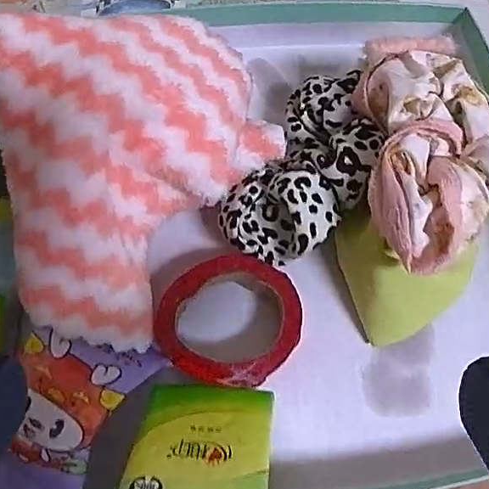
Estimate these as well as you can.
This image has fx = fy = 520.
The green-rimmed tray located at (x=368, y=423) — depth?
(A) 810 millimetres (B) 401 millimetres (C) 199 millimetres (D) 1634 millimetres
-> C
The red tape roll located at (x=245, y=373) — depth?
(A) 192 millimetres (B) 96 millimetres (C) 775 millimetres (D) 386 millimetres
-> A
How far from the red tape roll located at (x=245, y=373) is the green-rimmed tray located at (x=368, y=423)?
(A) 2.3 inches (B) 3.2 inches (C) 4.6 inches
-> A
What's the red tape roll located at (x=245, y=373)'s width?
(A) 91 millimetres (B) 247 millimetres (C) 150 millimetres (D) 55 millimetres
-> D
